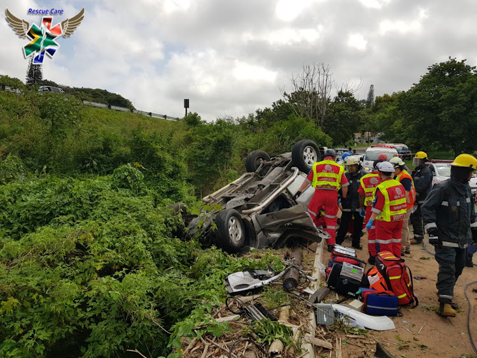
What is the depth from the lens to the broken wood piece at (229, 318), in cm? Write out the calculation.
Edges: (216, 321), (240, 316)
Real span across the line of sight ≈ 25.5 cm
Apparent span = √((240 − 216)² + (321 − 316)²) = 25 px
Focal length ≈ 300 px
Depth = focal length × real span / apparent span = 300 × 25.5 / 25 = 306.0 cm
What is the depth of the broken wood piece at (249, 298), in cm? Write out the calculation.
Edges: (238, 299), (263, 295)
Real span across the line of sight ≈ 30.6 cm
Apparent span = √((263 − 238)² + (299 − 295)²) = 25 px
Depth = focal length × real span / apparent span = 300 × 30.6 / 25 = 367.2 cm
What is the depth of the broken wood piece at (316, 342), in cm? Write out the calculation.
Edges: (303, 338), (332, 346)
Real span across the line of sight ≈ 29.5 cm
Apparent span = √((332 − 303)² + (346 − 338)²) = 30 px
Depth = focal length × real span / apparent span = 300 × 29.5 / 30 = 295.0 cm
